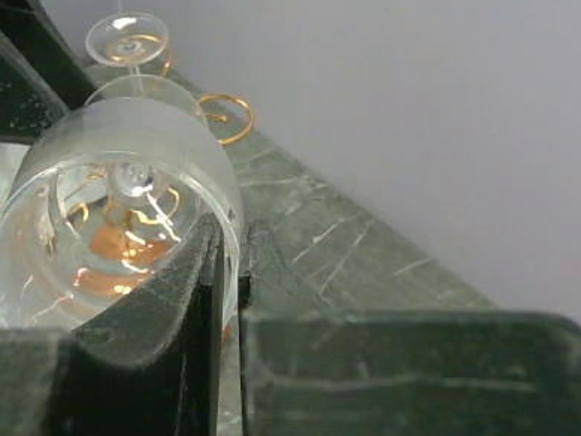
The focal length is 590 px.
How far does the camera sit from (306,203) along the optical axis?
84.1 cm

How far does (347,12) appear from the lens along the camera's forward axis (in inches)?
26.31

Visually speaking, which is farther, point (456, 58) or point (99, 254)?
point (456, 58)

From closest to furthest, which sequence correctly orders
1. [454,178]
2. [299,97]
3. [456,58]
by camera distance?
[456,58]
[454,178]
[299,97]

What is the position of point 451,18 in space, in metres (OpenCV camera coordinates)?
(0.163, -0.201, 0.582)

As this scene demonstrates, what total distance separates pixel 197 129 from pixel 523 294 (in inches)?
25.59

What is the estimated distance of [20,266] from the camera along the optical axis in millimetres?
151

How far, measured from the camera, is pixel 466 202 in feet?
2.341

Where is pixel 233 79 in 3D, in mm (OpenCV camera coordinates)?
(-88, -214, 890)

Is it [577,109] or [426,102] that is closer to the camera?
[577,109]

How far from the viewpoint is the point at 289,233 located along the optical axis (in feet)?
2.640

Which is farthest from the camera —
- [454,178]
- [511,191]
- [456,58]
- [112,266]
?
[454,178]

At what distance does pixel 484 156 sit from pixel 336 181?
254mm

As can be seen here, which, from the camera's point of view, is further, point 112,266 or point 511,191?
point 511,191

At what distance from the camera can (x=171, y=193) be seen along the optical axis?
0.166 m

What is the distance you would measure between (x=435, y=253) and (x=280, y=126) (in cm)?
28.8

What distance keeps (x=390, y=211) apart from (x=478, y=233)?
129 mm

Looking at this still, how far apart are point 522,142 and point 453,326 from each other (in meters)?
0.625

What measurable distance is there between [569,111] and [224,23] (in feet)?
1.590

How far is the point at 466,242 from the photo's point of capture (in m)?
0.754

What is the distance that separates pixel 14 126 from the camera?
0.246m

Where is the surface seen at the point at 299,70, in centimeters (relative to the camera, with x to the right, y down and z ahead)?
(1.2, -19.9, 78.0)

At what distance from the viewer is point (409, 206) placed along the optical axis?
2.580 ft
